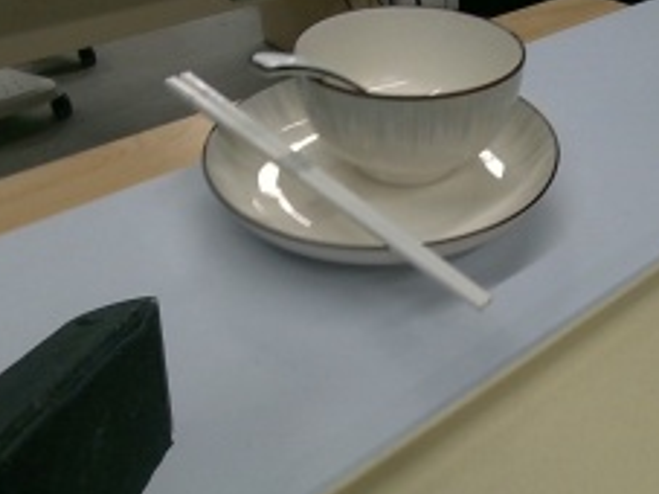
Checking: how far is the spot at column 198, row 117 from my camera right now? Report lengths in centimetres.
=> 46.5 centimetres
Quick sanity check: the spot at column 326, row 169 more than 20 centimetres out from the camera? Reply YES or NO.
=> YES
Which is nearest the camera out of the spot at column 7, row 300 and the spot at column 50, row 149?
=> the spot at column 7, row 300
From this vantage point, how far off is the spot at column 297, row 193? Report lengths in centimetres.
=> 33.4 centimetres
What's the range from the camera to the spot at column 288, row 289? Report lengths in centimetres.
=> 28.8 centimetres
